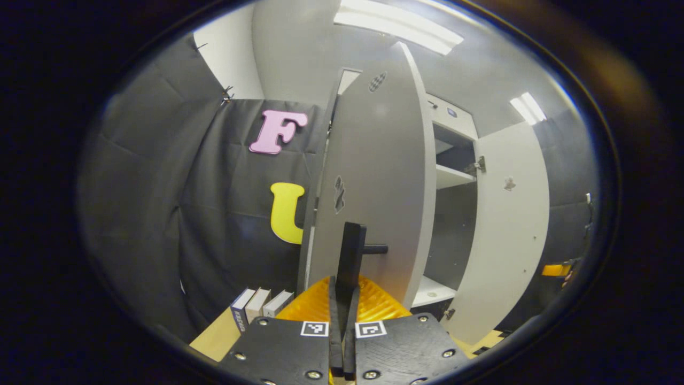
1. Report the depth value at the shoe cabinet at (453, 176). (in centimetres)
45.8
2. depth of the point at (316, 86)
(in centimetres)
187.3
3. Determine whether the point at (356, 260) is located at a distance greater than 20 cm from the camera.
No.
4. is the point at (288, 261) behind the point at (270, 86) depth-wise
No.
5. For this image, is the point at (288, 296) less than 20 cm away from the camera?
No.
